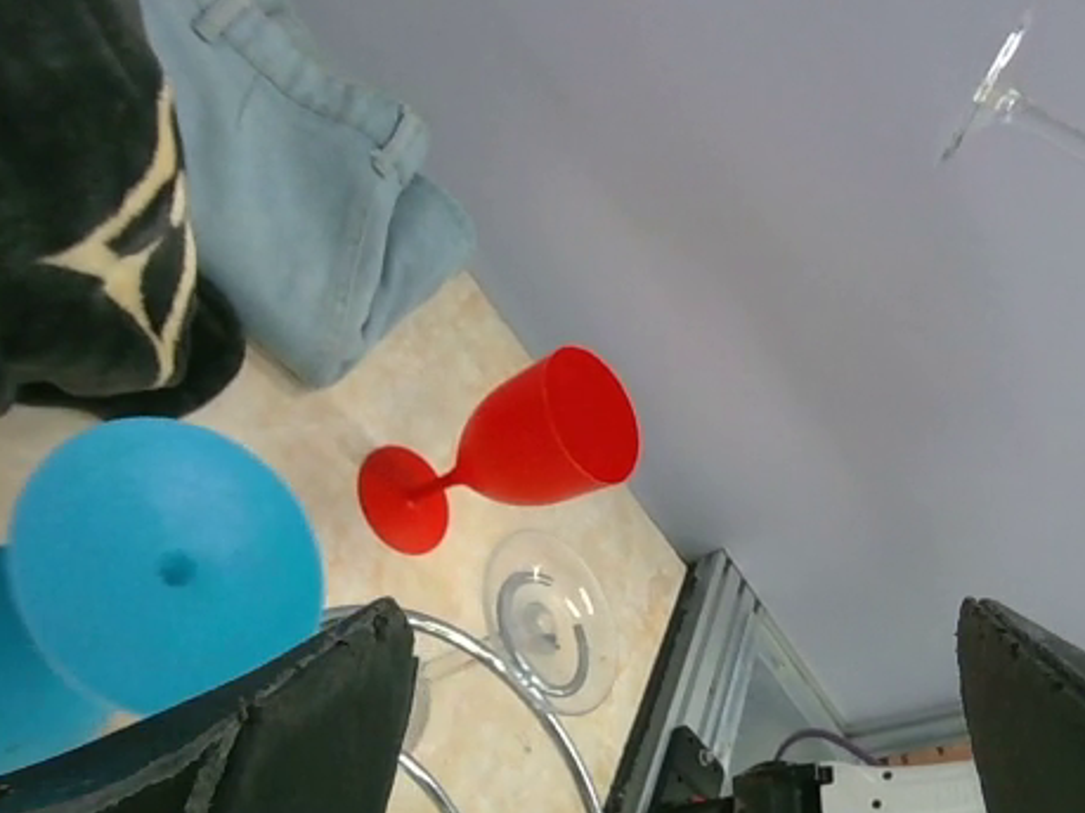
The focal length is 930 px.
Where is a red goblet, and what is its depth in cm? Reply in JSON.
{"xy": [551, 436], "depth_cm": 49.3}
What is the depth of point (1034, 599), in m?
0.889
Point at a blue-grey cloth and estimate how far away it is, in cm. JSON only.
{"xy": [325, 235], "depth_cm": 57.4}
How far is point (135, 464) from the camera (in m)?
0.216
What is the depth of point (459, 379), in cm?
69.6
